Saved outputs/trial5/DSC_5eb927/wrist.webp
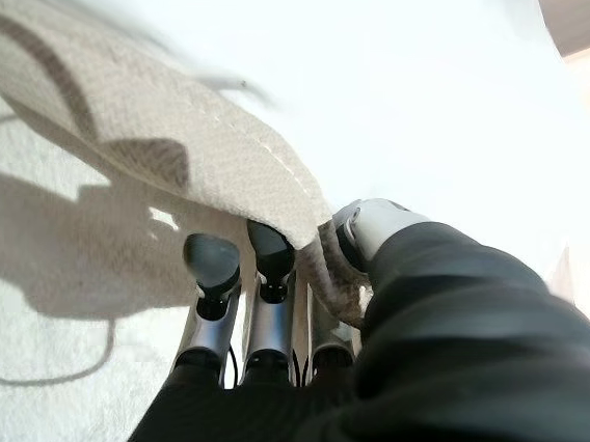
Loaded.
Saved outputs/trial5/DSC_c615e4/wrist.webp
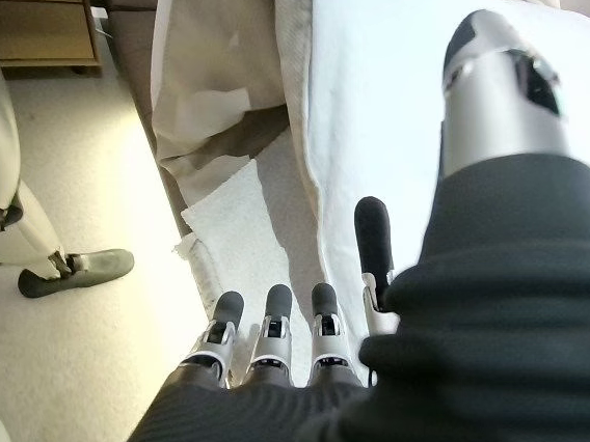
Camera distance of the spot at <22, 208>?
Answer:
420 mm
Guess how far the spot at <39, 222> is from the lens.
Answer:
468 mm
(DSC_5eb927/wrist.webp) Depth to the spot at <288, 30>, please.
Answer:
251 mm
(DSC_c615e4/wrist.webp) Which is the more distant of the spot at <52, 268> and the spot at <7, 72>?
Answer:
The spot at <7, 72>
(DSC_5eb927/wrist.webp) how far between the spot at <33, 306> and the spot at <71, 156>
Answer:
91 mm
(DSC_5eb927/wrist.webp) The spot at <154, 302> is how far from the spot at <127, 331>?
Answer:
23 mm
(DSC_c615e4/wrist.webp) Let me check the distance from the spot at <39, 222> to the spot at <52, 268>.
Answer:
127 mm
